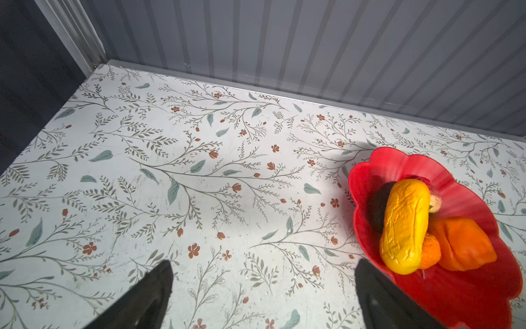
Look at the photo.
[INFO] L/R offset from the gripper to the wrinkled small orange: right: 0.235 meters
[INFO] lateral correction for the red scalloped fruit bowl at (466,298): right
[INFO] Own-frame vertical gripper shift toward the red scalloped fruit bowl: down
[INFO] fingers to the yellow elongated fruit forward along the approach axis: 0.122 meters
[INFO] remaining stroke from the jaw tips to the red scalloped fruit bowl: 0.085 meters
